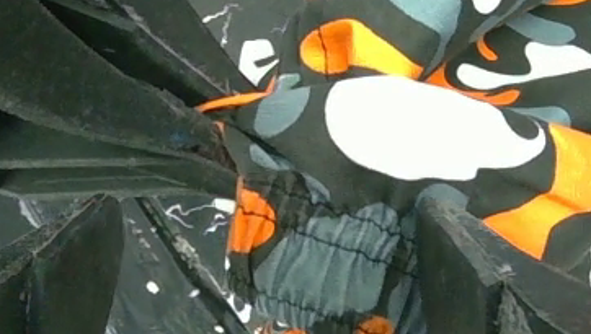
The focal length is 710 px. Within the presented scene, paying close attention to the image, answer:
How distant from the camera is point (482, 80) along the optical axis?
18.5cm

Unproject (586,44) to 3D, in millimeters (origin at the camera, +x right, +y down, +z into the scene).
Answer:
(86, -36, 207)

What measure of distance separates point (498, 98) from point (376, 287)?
67 millimetres

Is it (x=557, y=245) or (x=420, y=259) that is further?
(x=557, y=245)

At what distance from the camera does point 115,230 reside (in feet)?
0.478

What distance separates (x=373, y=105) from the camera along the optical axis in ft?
0.492

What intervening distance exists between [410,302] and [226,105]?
58 millimetres

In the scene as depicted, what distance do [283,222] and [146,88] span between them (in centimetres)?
3.9

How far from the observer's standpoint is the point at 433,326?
13.3 centimetres

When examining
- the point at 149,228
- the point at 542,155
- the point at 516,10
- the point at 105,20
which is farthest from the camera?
the point at 149,228

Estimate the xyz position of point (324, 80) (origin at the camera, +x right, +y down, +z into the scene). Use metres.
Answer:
(0.007, -0.020, 0.164)

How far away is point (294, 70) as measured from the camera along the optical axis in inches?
6.68

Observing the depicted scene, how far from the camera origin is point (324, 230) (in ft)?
0.482

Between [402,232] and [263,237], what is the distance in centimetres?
2.9

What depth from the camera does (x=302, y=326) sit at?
14.6 cm

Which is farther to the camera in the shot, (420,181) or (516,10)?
(516,10)

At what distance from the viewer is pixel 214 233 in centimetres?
43.5

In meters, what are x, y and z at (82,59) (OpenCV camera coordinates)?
(-0.040, -0.020, 0.131)

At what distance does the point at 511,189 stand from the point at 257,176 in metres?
0.057

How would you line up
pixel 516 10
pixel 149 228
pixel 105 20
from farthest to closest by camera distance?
pixel 149 228, pixel 516 10, pixel 105 20

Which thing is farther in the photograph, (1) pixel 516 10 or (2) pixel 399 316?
(1) pixel 516 10

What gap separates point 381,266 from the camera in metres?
0.147

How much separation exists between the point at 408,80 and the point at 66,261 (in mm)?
81
